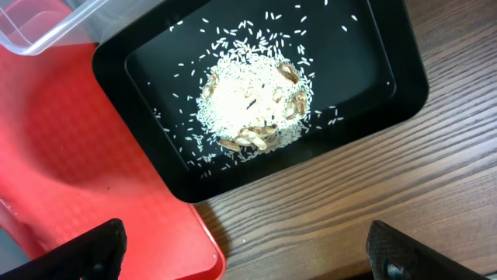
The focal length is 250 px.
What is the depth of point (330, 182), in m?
0.298
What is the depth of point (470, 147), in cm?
26.3
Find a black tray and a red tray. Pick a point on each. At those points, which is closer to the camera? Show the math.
Black tray: pixel (370, 80), depth ≈ 25.0 cm
Red tray: pixel (80, 179), depth ≈ 33.9 cm
Depths: 25.0 < 33.9
Closer to the camera: black tray
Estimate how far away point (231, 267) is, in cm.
36.4
